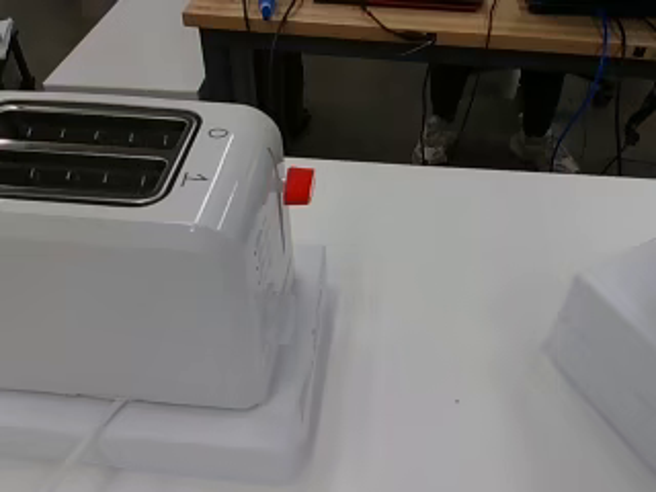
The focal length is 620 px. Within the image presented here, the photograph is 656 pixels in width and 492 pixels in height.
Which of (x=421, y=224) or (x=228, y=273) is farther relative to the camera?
(x=421, y=224)

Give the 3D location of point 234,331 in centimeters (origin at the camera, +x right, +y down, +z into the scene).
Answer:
(-6.5, 5.7, 41.8)

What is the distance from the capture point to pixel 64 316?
417 mm

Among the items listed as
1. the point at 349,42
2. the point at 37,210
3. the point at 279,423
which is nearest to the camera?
the point at 37,210

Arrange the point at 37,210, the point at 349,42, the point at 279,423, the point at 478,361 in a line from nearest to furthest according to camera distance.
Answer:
the point at 37,210 → the point at 279,423 → the point at 478,361 → the point at 349,42

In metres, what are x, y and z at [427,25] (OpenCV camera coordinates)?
(0.166, -0.381, 1.079)

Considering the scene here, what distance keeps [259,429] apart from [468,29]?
83.3cm

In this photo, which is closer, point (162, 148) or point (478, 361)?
point (162, 148)

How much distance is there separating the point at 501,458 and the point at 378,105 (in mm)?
1680

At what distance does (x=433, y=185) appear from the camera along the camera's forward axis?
77.6cm

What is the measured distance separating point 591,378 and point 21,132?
0.500 meters

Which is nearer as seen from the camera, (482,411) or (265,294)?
(265,294)

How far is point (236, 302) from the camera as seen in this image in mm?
402

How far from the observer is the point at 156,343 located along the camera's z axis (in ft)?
1.403

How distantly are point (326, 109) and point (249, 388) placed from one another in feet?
5.536

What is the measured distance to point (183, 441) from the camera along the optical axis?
1.529 feet

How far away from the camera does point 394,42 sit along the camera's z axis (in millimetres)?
1092

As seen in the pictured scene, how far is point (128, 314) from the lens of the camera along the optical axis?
1.345 ft

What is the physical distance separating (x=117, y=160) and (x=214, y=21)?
31.00 inches

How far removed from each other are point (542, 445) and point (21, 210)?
435 mm

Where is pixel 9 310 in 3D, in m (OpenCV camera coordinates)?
(-0.213, 0.043, 0.416)

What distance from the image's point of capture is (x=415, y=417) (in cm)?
54.5

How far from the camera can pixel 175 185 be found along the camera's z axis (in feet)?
1.274
